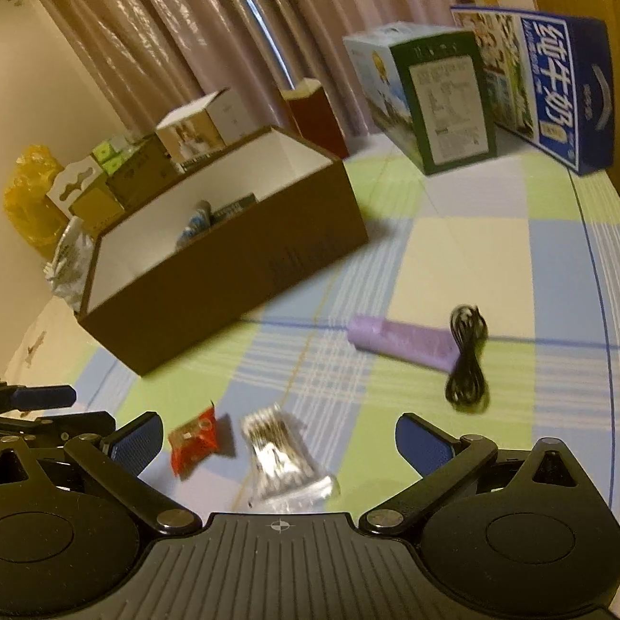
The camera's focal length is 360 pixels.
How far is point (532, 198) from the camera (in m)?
0.347
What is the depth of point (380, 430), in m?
0.276
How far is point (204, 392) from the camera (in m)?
0.383
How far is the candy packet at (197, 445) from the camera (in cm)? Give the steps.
Actual span ≈ 3.9 cm
Edge pixels: (183, 424), (206, 458)
Span in pixels = √((206 − 183)² + (458 − 424)²) = 41 px
Depth = focal length × actual span / span in pixels = 360 × 3.9 / 41 = 34.2 cm
